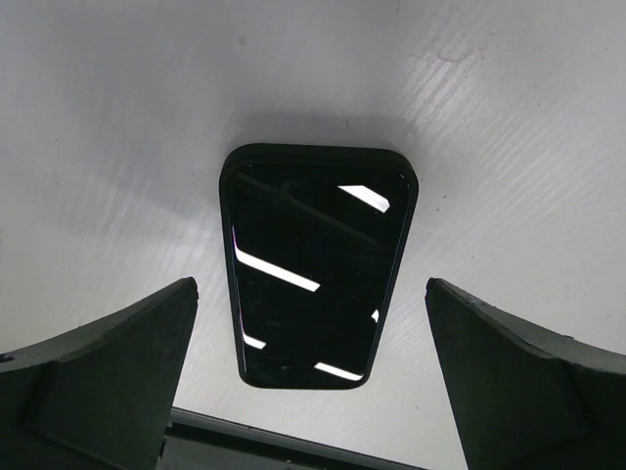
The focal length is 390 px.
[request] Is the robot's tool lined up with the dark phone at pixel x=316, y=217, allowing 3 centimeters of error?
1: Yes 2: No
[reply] 1: Yes
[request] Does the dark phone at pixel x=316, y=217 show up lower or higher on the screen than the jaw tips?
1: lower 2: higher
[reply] 2: higher
